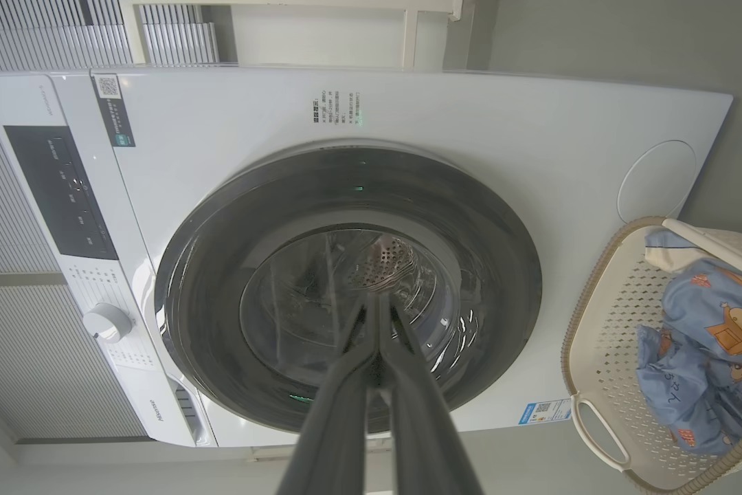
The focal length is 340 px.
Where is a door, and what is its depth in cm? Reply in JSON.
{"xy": [219, 227], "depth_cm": 33.1}
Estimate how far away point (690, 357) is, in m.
0.358
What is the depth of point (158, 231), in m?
0.383
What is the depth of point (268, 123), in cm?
33.5
